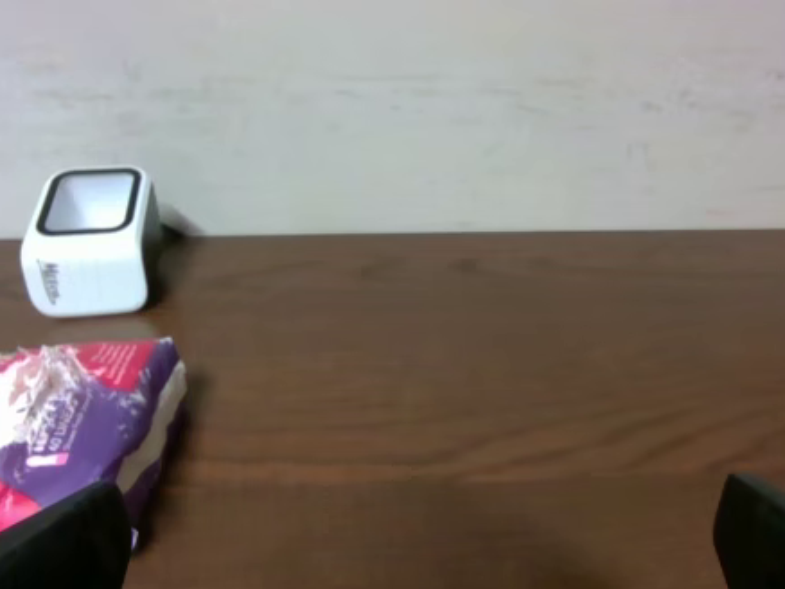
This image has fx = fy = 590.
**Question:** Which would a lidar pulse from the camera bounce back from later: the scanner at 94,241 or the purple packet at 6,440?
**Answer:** the scanner

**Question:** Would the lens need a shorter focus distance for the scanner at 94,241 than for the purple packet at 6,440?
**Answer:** no

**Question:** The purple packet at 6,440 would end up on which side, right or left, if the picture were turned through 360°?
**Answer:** left

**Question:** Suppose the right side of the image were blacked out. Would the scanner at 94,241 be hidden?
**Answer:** no

